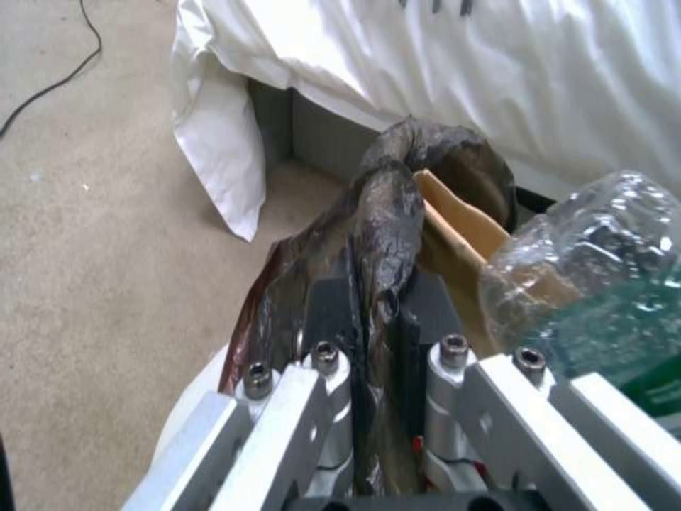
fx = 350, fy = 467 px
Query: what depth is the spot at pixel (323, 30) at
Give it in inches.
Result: 23.4
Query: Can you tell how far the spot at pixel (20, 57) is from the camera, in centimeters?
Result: 113.2
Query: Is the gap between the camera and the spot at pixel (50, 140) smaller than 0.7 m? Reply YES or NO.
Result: NO.
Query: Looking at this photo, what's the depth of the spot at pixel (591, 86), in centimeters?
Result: 46.5
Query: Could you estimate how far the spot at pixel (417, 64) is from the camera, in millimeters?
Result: 549
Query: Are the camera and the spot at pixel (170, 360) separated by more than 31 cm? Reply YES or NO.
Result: YES.
